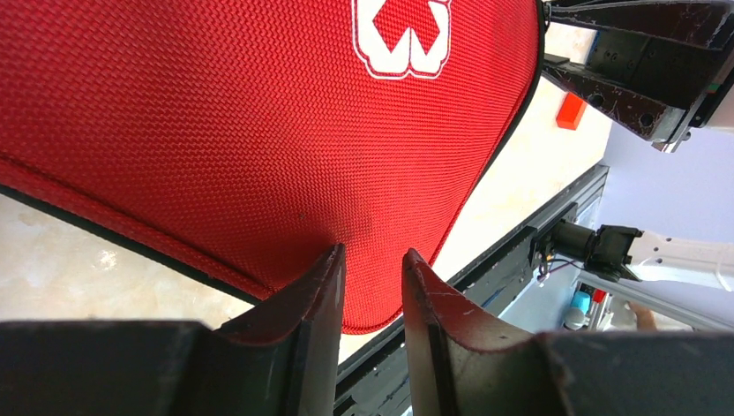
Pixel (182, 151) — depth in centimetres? 10.2cm
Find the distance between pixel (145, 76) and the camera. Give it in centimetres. 9.1cm
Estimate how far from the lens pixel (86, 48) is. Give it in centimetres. 8.2cm
